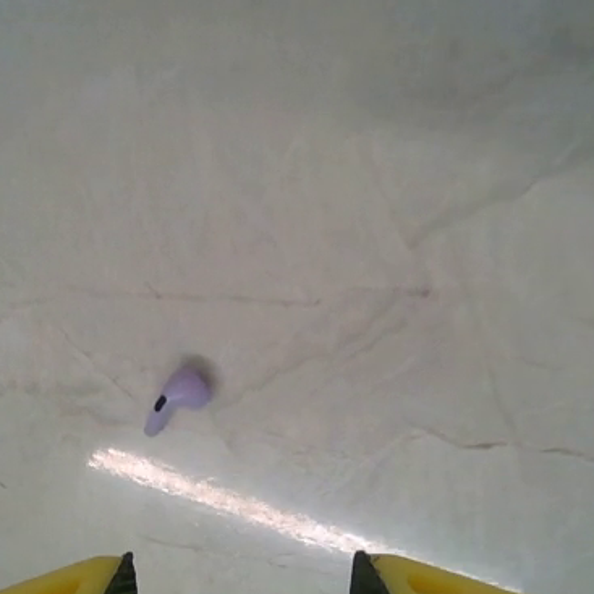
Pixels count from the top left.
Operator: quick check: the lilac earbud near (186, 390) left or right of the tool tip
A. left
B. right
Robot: A
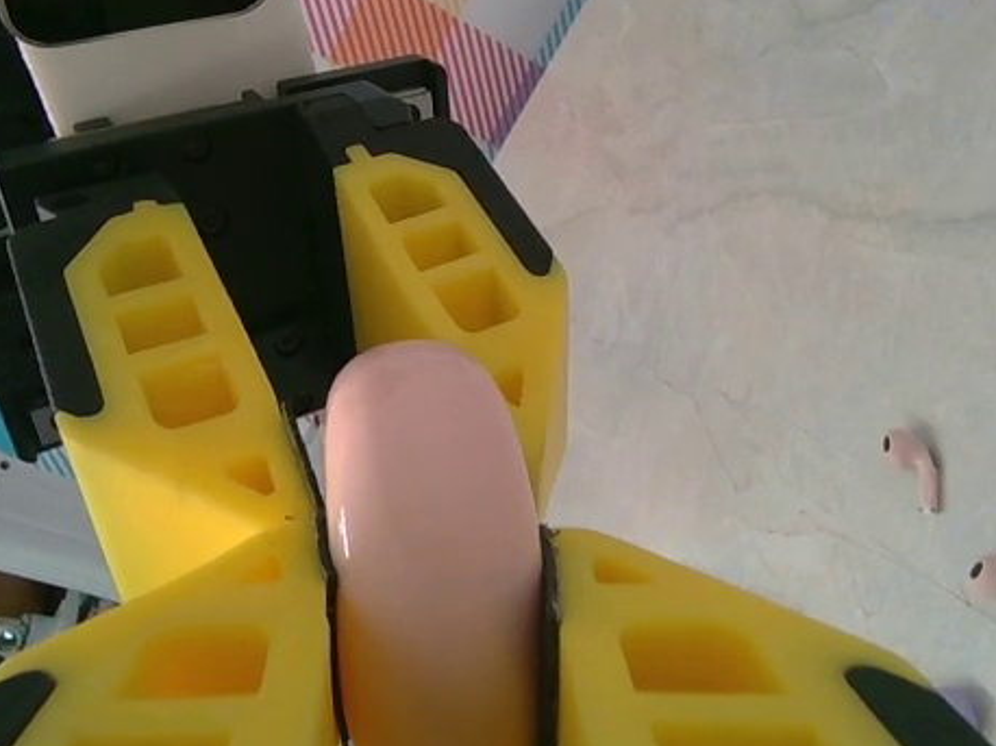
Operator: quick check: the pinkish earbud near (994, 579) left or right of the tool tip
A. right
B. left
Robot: A
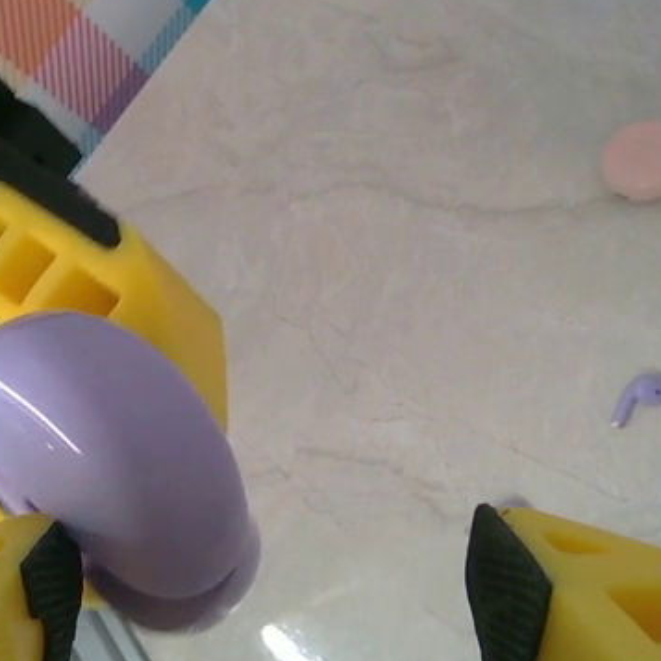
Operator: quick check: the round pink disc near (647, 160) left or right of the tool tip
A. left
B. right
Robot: B
